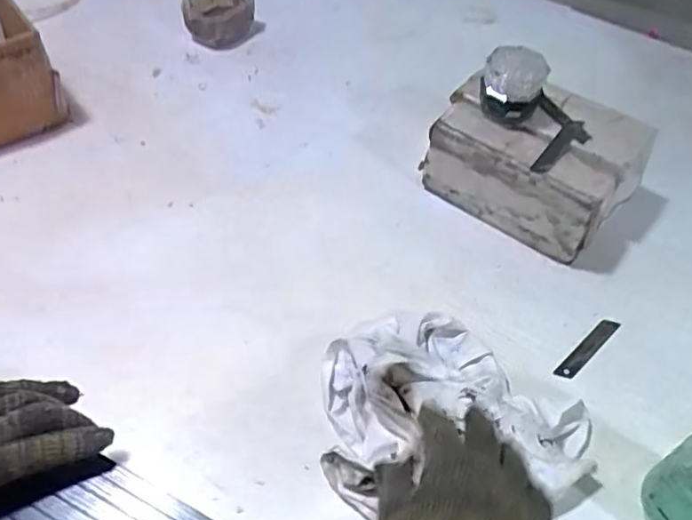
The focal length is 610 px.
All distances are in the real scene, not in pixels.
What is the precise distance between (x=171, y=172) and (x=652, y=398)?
1.963ft

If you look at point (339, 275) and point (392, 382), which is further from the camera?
point (339, 275)

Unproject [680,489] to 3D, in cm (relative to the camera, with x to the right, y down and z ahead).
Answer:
(25.5, 17.5, 44.9)

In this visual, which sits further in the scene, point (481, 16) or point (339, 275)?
point (481, 16)

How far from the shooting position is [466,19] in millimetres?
1019

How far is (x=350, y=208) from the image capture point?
2.410 ft

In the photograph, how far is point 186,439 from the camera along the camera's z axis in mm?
546

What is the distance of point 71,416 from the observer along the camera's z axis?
1.420ft

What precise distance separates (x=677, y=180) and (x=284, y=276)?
518 millimetres

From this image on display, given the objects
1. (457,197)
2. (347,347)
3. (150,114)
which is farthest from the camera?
(150,114)

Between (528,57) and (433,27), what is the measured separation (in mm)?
417

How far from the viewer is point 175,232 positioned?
71.5 cm

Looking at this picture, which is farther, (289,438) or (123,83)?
(123,83)

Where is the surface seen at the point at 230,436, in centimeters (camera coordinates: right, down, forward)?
(-10.5, 16.1, 55.0)

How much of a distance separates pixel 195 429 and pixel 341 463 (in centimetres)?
14.1

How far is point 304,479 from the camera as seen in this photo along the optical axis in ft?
1.71

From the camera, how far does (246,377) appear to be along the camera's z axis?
23.31 inches

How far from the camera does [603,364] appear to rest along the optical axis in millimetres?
599

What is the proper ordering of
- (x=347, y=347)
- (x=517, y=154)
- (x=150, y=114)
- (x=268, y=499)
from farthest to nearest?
(x=150, y=114)
(x=517, y=154)
(x=347, y=347)
(x=268, y=499)

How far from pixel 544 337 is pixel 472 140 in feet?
0.74

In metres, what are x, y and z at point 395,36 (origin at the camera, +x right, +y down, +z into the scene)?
(0.081, -0.364, 0.994)

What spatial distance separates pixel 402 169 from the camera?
755mm

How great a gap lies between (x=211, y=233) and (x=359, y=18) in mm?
453
